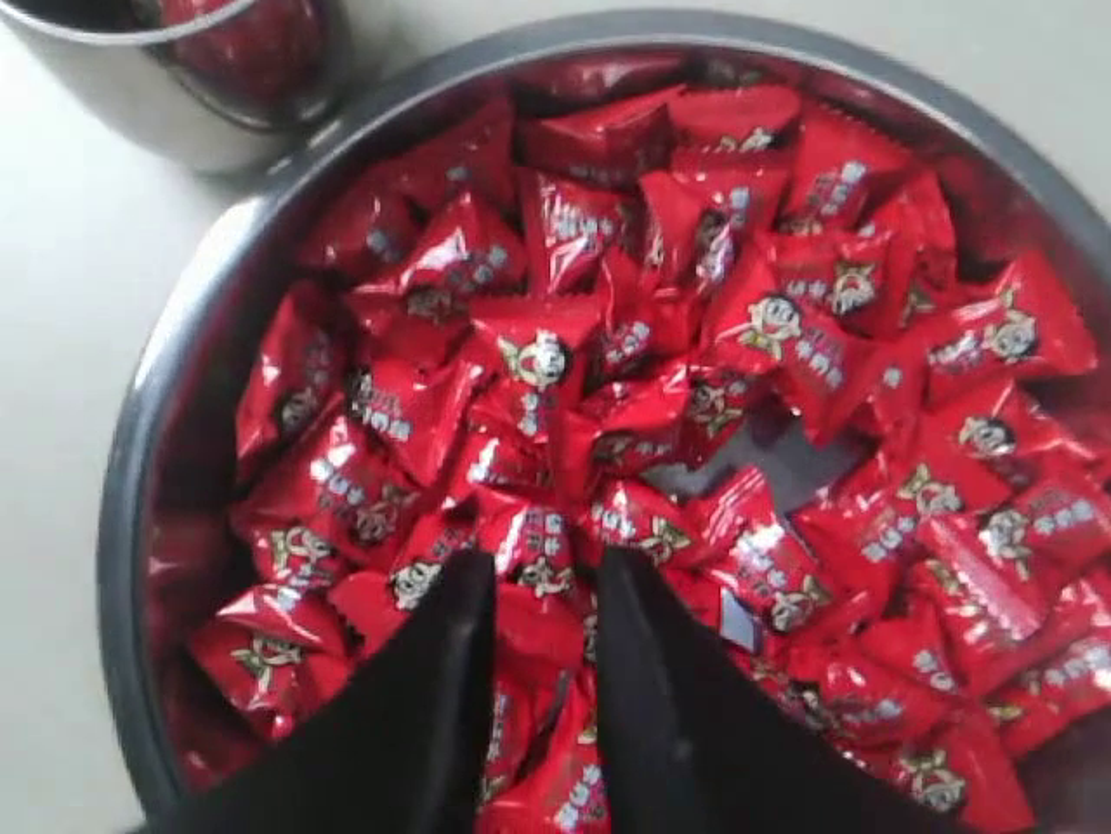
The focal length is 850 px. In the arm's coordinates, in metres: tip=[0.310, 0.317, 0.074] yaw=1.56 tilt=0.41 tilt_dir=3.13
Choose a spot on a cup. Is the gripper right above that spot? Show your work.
Cup: at (210, 82)
Spot straight below the gripper: (545, 546)
Error right in the picture ≈ -0.063 m
Error up in the picture ≈ 0.087 m
Picture right, in the arm's axes = (cos(yaw), sin(yaw)) = (cos(1.56), sin(1.56)) = (0.011, 1.000)
Picture up, in the arm's axes = (-sin(yaw), cos(yaw)) = (-1.000, 0.011)
Move = error right × picture right + error up × picture up = -0.063 × (0.011, 1.000) + 0.087 × (-1.000, 0.011) = (-0.088, -0.062) m
Goal = tip + move = (0.310, 0.317) + (-0.088, -0.062) = (0.222, 0.255) m
Distance to move = √((-0.088)² + (-0.062)²) = 0.108 m
Lined up (within 0.02 m)? 0.108 ≥ 0.02, so no
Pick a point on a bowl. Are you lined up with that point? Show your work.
Bowl: at (170, 563)
Spot straight below the gripper: (545, 546)
Error right in the picture ≈ -0.079 m
Error up in the picture ≈ -0.004 m
Picture right, in the arm's axes = (cos(yaw), sin(yaw)) = (cos(1.56), sin(1.56)) = (0.011, 1.000)
Picture up, in the arm's axes = (-sin(yaw), cos(yaw)) = (-1.000, 0.011)
Move = error right × picture right + error up × picture up = -0.079 × (0.011, 1.000) + (-0.004) × (-1.000, 0.011) = (0.003, -0.079) m
Goal = tip + move = (0.310, 0.317) + (0.003, -0.079) = (0.313, 0.238) m
Distance to move = √(0.003² + (-0.079)²) = 0.079 m
Lined up (within 0.02 m)? 0.079 ≥ 0.02, so no
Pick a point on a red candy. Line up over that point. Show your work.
Red candy: at (299, 369)
Spot straight below the gripper: (545, 546)
Error right in the picture ≈ -0.054 m
Error up in the picture ≈ 0.037 m
Picture right, in the arm's axes = (cos(yaw), sin(yaw)) = (cos(1.56), sin(1.56)) = (0.011, 1.000)
Picture up, in the arm's axes = (-sin(yaw), cos(yaw)) = (-1.000, 0.011)
Move = error right × picture right + error up × picture up = -0.054 × (0.011, 1.000) + 0.037 × (-1.000, 0.011) = (-0.038, -0.054) m
Goal = tip + move = (0.310, 0.317) + (-0.038, -0.054) = (0.272, 0.263) m
Distance to move = √((-0.038)² + (-0.054)²) = 0.066 m
Lined up to begin with (within 0.02 m)? 0.066 ≥ 0.02, so no
